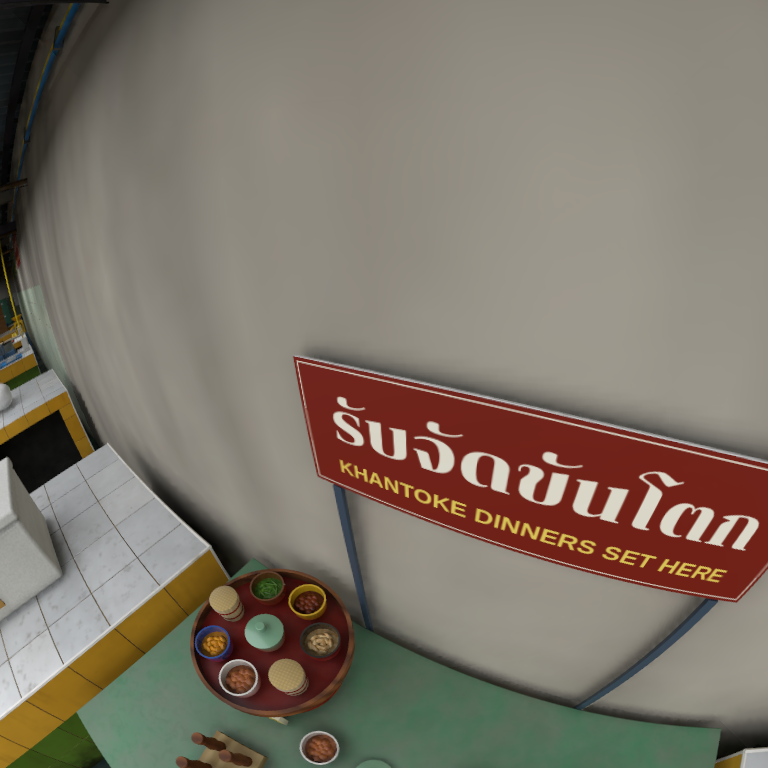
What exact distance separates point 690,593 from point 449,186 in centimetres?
51.0

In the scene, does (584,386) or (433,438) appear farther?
(433,438)

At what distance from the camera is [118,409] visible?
4.327 feet

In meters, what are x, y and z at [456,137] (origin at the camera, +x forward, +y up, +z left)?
(0.250, 0.204, -0.060)

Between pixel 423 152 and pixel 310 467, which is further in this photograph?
pixel 310 467

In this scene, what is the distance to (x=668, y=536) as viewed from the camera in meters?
0.26

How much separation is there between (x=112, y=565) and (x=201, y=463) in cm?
48.2

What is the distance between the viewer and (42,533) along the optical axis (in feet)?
2.48

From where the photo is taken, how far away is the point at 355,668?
2.124 ft

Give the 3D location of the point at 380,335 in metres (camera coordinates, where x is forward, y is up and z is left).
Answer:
(0.383, 0.051, 0.004)

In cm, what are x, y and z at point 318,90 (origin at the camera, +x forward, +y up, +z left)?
(28.5, 30.2, 6.7)

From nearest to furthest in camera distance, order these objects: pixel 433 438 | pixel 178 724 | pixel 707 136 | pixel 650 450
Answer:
pixel 707 136
pixel 650 450
pixel 433 438
pixel 178 724

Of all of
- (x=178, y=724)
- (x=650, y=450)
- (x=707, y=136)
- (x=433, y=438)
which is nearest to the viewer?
(x=707, y=136)

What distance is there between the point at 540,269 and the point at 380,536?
46.6 cm

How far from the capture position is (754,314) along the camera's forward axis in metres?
0.17

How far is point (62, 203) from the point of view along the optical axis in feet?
2.98

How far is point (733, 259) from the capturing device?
0.559ft

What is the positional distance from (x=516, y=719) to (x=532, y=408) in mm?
721

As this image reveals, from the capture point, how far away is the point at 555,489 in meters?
0.32

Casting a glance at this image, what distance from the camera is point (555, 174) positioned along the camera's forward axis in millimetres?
225

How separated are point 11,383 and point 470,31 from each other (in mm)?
5726

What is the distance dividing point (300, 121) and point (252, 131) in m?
0.08
